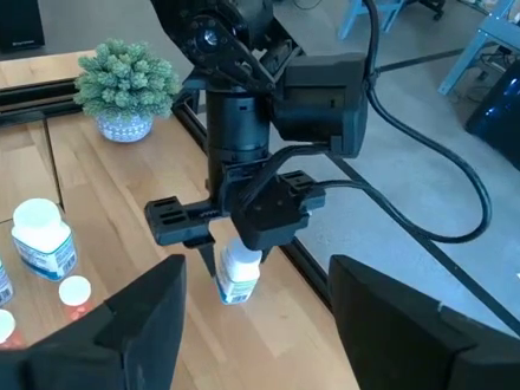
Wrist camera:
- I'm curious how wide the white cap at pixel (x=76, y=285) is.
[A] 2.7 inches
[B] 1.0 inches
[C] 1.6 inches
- B
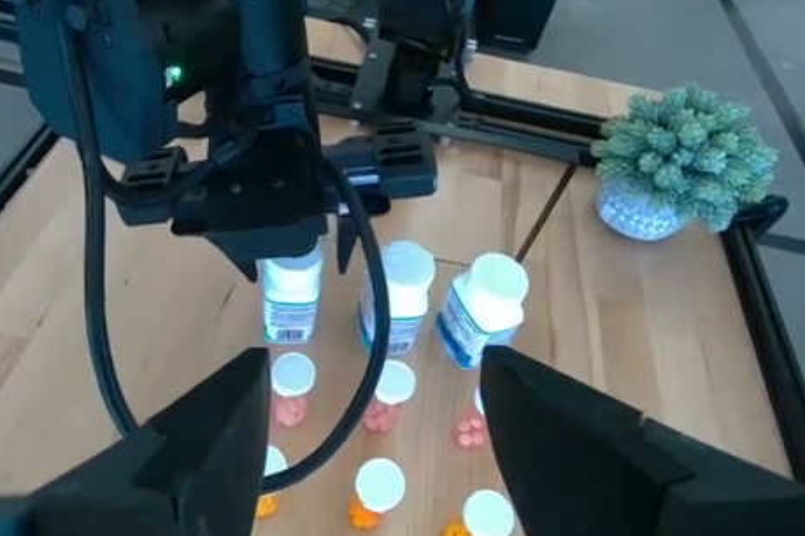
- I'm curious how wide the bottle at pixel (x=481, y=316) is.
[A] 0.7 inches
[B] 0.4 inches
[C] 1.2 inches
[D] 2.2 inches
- D
